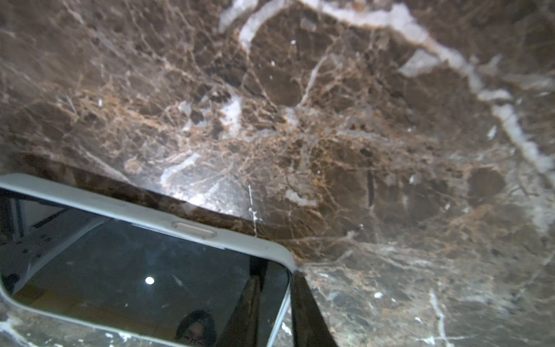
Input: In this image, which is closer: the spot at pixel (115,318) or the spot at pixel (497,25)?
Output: That would be the spot at pixel (497,25).
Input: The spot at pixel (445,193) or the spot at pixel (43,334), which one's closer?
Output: The spot at pixel (445,193) is the nearer one.
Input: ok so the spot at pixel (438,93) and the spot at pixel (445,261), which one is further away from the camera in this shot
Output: That's the spot at pixel (445,261).
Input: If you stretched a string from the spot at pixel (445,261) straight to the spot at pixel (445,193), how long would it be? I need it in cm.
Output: The distance is about 3.6 centimeters.
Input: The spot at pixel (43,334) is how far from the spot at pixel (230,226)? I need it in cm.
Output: Roughly 15.6 centimeters.
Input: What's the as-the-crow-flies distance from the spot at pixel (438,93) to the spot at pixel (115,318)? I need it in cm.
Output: About 19.1 centimeters, straight-line.
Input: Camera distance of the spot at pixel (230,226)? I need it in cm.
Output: Close to 9.9 centimeters.
